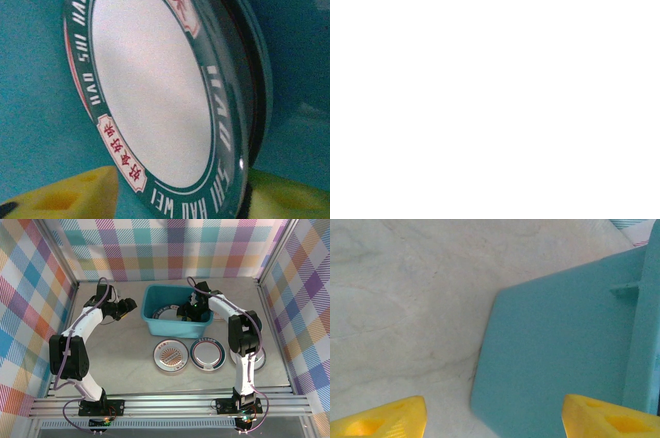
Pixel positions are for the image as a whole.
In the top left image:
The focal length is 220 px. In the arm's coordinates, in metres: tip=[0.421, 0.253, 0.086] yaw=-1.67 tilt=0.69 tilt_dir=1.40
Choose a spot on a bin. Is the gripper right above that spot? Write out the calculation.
Bin: at (25, 69)
Where the gripper would land: (198, 155)
Error right in the image ~ -0.164 m
Error up in the image ~ 0.016 m
Image right, in the arm's axes = (cos(yaw), sin(yaw)) = (cos(-1.67), sin(-1.67)) = (-0.099, -0.995)
Image up, in the arm's axes = (-sin(yaw), cos(yaw)) = (0.995, -0.099)
Move = error right * image right + error up * image up = -0.164 * (-0.099, -0.995) + 0.016 * (0.995, -0.099) = (0.032, 0.162) m
New position = tip + move = (0.421, 0.253) + (0.032, 0.162) = (0.453, 0.415) m
Distance to move = sqrt(0.032**2 + 0.162**2) = 0.165 m
Lined up (within 0.02 m)? 0.165 >= 0.02, so no
